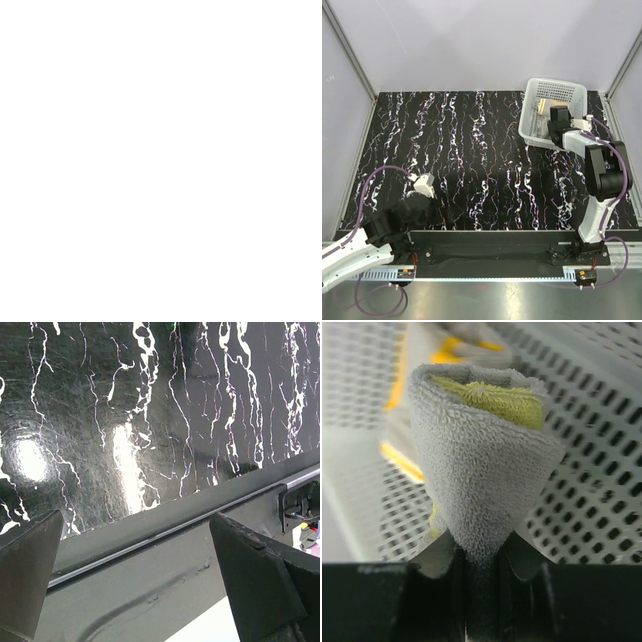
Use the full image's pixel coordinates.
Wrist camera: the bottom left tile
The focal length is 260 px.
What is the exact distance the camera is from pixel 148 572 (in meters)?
0.288

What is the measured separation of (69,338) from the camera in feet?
0.714

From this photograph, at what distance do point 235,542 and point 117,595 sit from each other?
19.0cm

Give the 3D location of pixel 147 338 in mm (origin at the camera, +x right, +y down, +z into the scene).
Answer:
(-13, -147, 267)

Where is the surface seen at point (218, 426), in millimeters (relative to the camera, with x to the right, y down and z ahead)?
(76, -72, 344)

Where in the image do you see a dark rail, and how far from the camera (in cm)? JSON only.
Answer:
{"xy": [145, 522], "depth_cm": 28.8}

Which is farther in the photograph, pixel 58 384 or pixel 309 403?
pixel 309 403

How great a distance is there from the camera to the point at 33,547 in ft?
0.342

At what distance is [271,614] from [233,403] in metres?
0.317

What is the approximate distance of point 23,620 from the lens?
9.5 cm

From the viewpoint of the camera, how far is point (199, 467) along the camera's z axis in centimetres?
32.8

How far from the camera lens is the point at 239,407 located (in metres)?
0.367

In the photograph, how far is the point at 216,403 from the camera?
338 mm

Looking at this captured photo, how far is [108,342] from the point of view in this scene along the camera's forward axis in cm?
24.0

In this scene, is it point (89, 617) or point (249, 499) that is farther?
point (249, 499)

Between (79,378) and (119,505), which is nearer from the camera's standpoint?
(79,378)

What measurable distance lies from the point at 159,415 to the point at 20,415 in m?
0.141

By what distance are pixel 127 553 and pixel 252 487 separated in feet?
0.768
